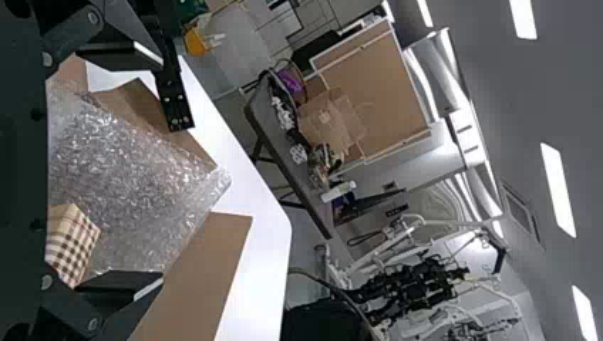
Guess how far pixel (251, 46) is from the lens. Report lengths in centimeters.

292.8 centimeters.

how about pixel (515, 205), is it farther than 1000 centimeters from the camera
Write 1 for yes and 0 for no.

0

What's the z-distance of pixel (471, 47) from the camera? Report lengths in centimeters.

399.5 centimeters.

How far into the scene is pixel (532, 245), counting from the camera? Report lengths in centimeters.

495.9 centimeters.

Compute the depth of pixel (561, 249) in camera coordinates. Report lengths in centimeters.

407.9 centimeters.

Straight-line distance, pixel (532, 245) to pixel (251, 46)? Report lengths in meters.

5.241 meters.

